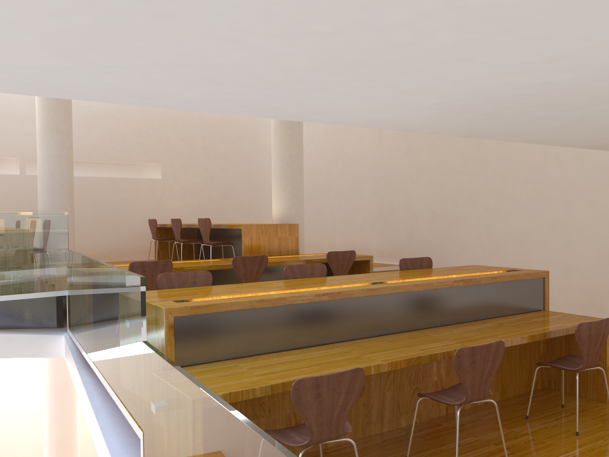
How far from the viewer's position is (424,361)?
3.16 metres

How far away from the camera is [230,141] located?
10575 millimetres

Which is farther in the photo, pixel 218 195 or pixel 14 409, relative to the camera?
pixel 218 195

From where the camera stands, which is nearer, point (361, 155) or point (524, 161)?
point (524, 161)

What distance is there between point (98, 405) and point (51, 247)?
2073 millimetres

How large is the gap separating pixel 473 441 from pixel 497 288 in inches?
49.1

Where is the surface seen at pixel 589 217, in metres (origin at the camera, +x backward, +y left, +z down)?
(-5.81, -2.87, -0.11)

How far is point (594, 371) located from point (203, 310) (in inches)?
117

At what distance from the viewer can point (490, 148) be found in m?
6.81

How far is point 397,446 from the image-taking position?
3.40 metres

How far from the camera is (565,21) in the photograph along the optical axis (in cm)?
56

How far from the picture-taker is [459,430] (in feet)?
12.0

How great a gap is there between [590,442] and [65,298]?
5.96 metres

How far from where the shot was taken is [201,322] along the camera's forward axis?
9.88ft

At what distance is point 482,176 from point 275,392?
5.03 m

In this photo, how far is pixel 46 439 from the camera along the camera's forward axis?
7.26 metres

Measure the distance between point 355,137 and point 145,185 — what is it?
11.9 ft

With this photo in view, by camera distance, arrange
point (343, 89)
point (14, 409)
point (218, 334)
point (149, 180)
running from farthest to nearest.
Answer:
point (149, 180) > point (14, 409) > point (218, 334) > point (343, 89)

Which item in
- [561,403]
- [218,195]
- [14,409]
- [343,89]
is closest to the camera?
[343,89]

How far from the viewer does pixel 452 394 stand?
3.21 m

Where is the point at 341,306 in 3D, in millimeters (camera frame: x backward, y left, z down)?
(-3510, -224, 477)

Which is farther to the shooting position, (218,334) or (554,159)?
(554,159)

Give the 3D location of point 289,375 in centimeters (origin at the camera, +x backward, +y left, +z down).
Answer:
(-277, 7, 71)
